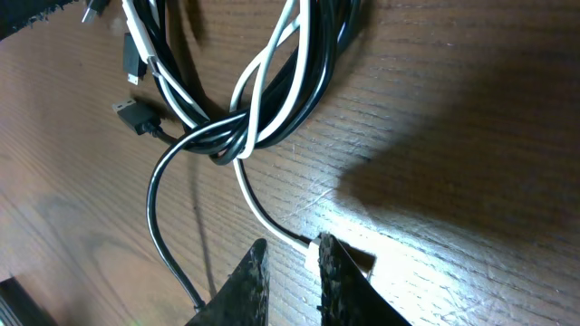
[request] From where the camera sits, does pixel (395,83) lie nearer than pixel (558,31)?
[A] Yes [B] No
[reply] [B] No
[request] Say the depth of pixel (277,220).
[A] 29 cm [B] 61 cm [C] 13 cm
[reply] [C] 13 cm
[request] Could you check which is nearer to the camera, pixel (468,295) or pixel (208,34)?
[A] pixel (208,34) [B] pixel (468,295)
[reply] [B] pixel (468,295)
[request] How far does the camera sit from pixel (486,296)?
[A] 4 cm [B] 9 cm
[reply] [B] 9 cm
[request] What distance is pixel (527,208) from the camera at?
[A] 8 cm [B] 15 cm
[reply] [A] 8 cm
